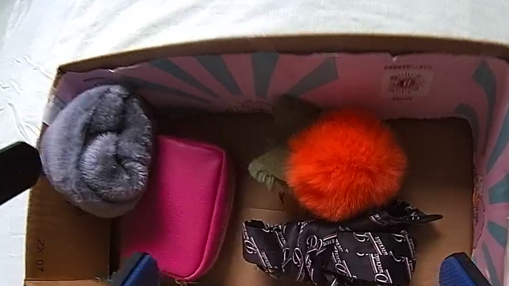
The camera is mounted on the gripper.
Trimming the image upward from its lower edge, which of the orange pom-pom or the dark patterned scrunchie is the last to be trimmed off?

The orange pom-pom.

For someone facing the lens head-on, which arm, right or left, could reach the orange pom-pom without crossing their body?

Left.

